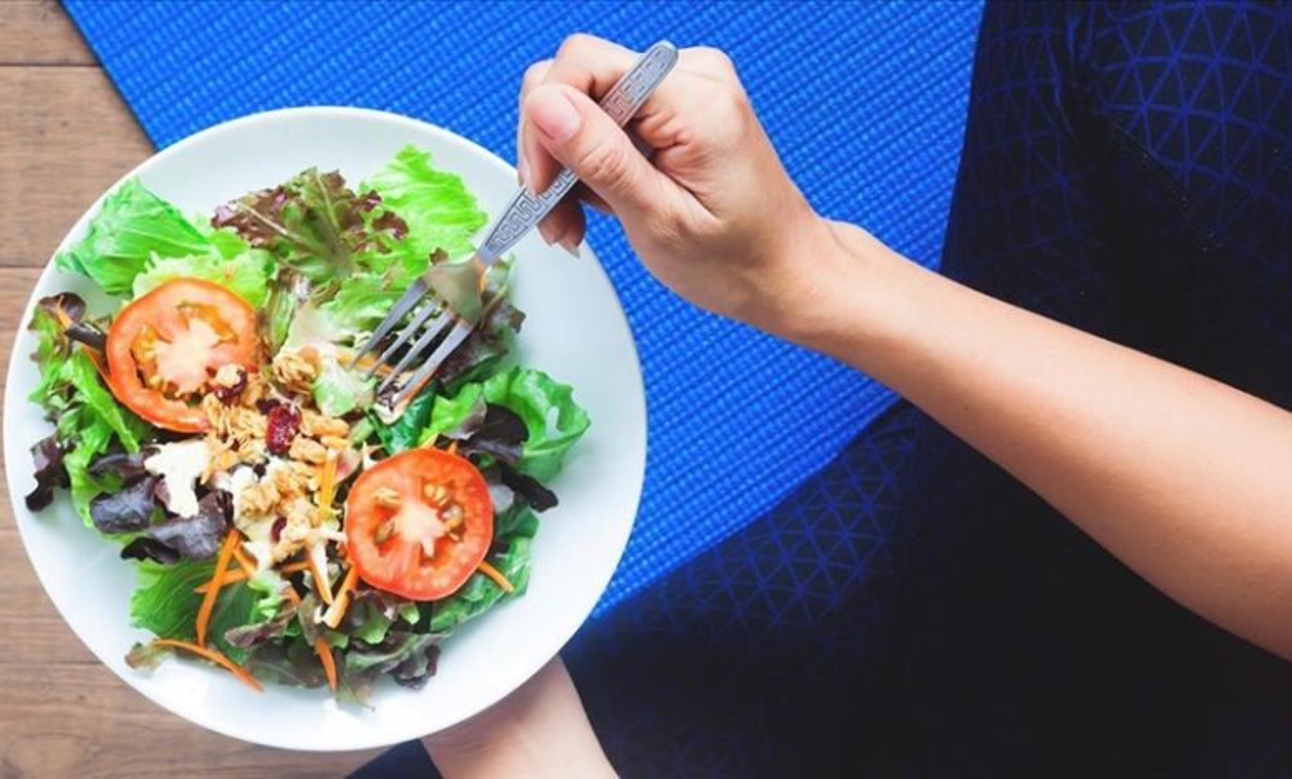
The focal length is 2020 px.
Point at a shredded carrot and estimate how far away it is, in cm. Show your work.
Location: (216, 584)
Endpoints: (197, 643), (236, 529)
Size in the image = sqrt((236 - 197)^2 + (643 - 529)^2) = 120 px
Physical size: about 5.0 cm
Depth = focal length * physical size / size in the image = 2020 * 5.0 / 120 = 84.2 cm
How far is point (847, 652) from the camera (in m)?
0.957
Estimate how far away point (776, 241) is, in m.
0.778
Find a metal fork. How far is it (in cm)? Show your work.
Location: (492, 247)
Endpoints: (380, 390), (671, 45)
Size in the image = sqrt((671 - 380)^2 + (390 - 45)^2) = 451 px
Physical size: about 18.6 cm
Depth = focal length * physical size / size in the image = 2020 * 18.6 / 451 = 83.3 cm
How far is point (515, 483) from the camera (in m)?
0.868
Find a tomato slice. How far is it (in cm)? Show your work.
Location: (178, 350)
Endpoints: (126, 405), (231, 292)
Size in the image = sqrt((231 - 126)^2 + (405 - 292)^2) = 154 px
Physical size: about 6.4 cm
Depth = focal length * physical size / size in the image = 2020 * 6.4 / 154 = 83.9 cm
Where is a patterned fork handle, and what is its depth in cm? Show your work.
Location: (567, 179)
Endpoints: (482, 262), (673, 45)
Size in the image = sqrt((673 - 482)^2 + (262 - 45)^2) = 289 px
Physical size: about 10.6 cm
Depth = focal length * physical size / size in the image = 2020 * 10.6 / 289 = 74.1 cm
